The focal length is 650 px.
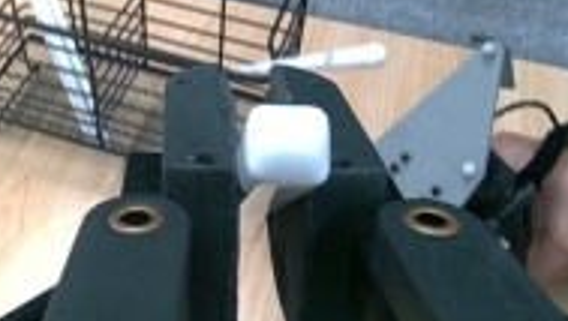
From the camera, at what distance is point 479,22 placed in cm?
155.9

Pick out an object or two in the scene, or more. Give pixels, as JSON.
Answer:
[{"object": "wire basket", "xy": [139, 28]}]

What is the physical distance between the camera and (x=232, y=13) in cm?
54.2

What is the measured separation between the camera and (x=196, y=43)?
51.5 centimetres

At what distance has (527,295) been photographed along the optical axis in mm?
68

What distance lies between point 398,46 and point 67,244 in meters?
0.31

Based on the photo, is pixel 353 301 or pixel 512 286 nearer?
pixel 512 286

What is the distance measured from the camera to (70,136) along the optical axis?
1.370ft

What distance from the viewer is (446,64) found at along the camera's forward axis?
1.761 ft

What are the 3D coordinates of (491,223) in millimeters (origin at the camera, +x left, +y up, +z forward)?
(-99, -30, 331)

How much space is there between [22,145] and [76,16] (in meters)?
0.14

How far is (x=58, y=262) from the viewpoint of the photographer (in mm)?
393

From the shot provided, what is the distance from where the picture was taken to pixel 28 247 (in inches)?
15.64

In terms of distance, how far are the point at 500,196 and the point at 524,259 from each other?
0.05 m

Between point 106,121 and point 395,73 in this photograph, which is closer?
point 106,121

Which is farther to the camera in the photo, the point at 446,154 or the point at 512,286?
the point at 446,154

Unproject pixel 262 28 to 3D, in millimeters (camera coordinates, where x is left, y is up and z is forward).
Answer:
(19, 109, 534)

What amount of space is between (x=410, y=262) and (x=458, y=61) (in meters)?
0.49
